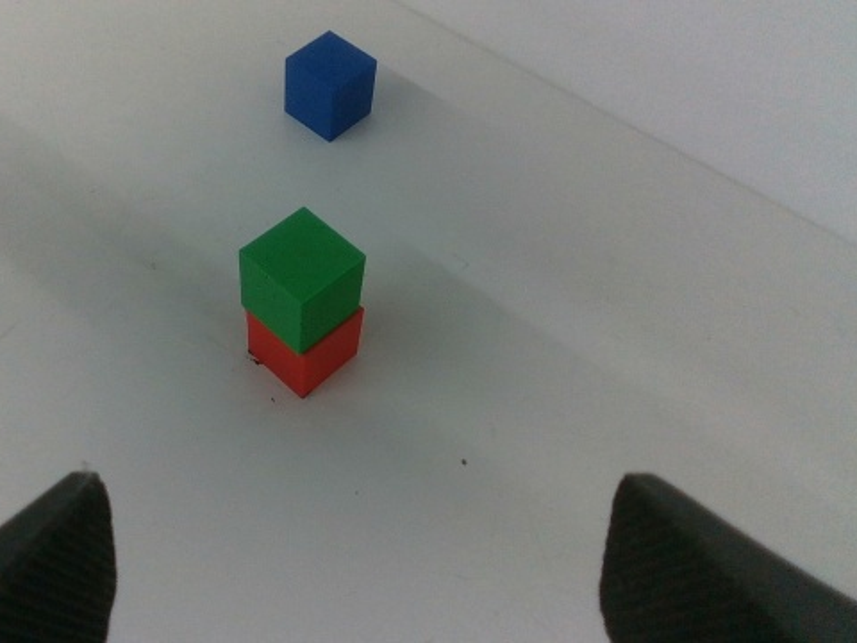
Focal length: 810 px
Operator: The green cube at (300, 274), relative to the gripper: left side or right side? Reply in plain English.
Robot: Relative to the end effector, the green cube at (300, 274) falls on the left.
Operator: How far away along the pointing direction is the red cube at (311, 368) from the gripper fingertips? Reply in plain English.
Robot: The axial distance from the jaws to the red cube at (311, 368) is 34.1 centimetres.
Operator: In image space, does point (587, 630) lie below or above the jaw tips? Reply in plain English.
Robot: Point (587, 630) appears below the jaw tips in the photo.
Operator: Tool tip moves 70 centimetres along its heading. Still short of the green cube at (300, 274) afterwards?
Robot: No
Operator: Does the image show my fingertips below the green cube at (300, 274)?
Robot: Yes.
